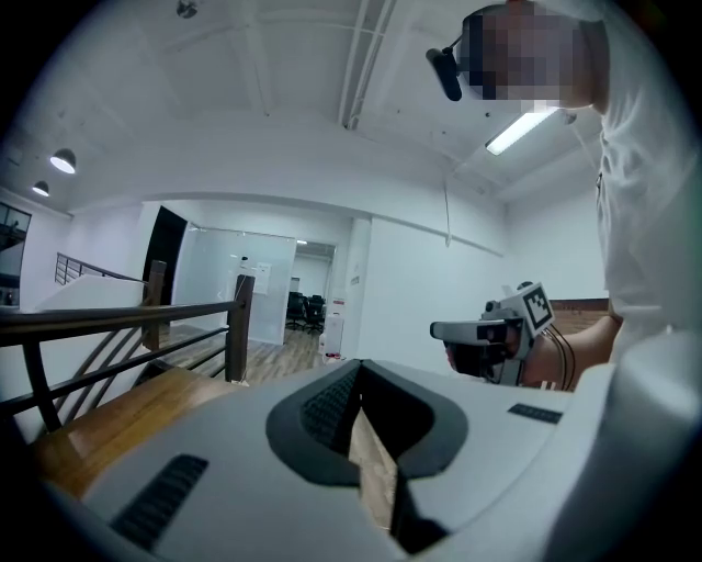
The camera is separated from the point at <260, 217> by 11.4 feet.
The point at <491, 191> appears at a camera distance of 7.1 feet.
In this image, the depth of the point at <384, 333> is roughly 5.8 feet.
From where the picture was taken, the point at <451, 295> is about 6.4 feet away.
